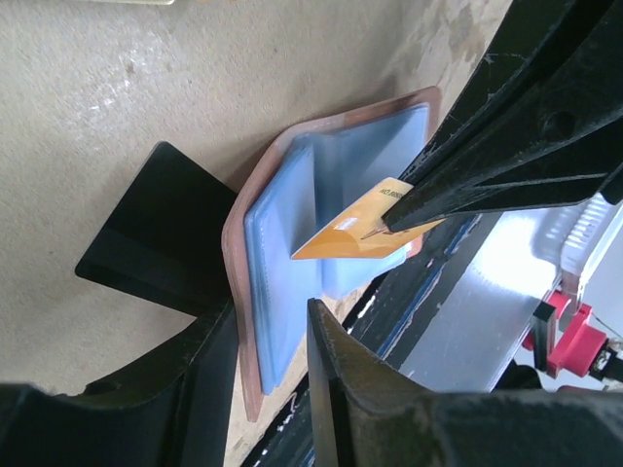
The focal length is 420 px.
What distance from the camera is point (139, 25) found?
119mm

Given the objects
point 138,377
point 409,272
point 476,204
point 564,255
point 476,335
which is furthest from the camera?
point 564,255

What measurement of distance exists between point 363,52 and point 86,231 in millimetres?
139

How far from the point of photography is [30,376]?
137 mm

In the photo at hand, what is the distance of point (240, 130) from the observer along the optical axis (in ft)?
0.522

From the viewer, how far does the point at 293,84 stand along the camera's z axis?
0.169 metres

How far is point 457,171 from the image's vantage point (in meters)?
0.148

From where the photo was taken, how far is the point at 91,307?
14.3 cm

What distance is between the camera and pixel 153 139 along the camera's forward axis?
0.445 feet

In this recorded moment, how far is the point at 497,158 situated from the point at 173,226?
0.114m

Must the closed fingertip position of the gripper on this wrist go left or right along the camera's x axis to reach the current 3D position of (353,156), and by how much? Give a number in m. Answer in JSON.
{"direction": "right", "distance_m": 0.033}

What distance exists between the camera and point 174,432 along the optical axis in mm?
64

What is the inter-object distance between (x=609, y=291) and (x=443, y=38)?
2.478 m

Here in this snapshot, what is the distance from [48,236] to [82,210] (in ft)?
0.041

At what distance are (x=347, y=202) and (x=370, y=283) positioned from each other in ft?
0.336

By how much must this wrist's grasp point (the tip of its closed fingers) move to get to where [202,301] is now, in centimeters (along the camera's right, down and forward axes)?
(-3.3, 0.4, 3.2)

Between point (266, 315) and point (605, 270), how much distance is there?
2.600 meters

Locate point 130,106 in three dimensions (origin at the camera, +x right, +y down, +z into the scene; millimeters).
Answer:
(-56, -39, 126)

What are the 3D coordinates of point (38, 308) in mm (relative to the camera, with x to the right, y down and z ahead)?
(-88, 24, 130)

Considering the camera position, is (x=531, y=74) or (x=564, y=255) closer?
(x=531, y=74)

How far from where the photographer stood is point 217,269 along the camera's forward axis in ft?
0.584

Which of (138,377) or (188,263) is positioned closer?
(138,377)

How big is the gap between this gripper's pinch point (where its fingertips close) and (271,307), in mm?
23

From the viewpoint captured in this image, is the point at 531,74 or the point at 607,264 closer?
the point at 531,74

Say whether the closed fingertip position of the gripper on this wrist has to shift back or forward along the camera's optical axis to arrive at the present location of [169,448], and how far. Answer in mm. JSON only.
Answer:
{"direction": "back", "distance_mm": 87}

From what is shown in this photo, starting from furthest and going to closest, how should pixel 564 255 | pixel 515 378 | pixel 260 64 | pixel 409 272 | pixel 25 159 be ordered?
pixel 515 378
pixel 564 255
pixel 409 272
pixel 260 64
pixel 25 159

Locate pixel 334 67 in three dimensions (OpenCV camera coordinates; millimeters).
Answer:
(10, -72, 181)
